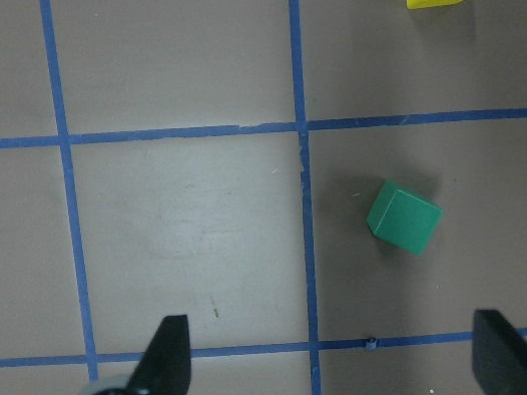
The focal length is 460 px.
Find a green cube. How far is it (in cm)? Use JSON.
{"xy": [403, 219], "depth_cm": 43.3}
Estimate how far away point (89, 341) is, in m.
0.499
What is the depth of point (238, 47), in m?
0.456
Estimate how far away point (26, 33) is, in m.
0.451
